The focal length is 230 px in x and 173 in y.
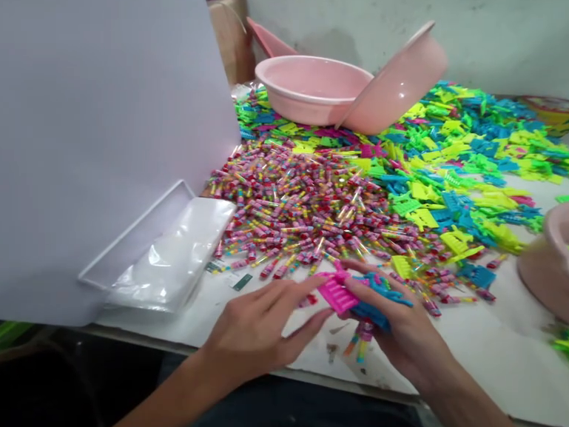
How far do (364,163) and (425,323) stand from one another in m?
0.405

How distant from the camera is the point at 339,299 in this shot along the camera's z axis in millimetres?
238

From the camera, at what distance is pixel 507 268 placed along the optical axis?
0.397 meters

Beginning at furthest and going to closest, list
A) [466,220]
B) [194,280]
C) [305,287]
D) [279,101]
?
[279,101], [466,220], [194,280], [305,287]

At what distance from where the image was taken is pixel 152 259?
37.3cm

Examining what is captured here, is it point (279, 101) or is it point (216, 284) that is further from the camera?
point (279, 101)

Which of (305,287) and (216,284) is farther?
(216,284)

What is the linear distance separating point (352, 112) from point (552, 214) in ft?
1.484

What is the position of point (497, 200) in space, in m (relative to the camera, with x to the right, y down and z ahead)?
(0.518, -0.043, 0.528)

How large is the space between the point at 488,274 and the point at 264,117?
751mm

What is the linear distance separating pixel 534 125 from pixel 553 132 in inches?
7.11

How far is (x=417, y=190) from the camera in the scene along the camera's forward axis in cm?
46.7

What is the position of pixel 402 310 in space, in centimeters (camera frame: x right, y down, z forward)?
(11.3, 12.3, 21.5)

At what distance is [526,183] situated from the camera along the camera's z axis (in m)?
0.595

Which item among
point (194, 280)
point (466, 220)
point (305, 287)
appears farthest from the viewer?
point (466, 220)

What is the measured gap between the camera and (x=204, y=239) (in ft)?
1.320

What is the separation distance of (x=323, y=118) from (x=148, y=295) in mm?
648

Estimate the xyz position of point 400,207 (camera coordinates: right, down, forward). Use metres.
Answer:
(0.232, -0.015, 0.447)

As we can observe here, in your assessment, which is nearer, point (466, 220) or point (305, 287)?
point (305, 287)

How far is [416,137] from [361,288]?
2.204ft

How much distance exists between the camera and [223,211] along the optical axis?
447mm

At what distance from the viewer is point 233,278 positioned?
387 millimetres

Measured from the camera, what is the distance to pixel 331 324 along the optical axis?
1.080 feet
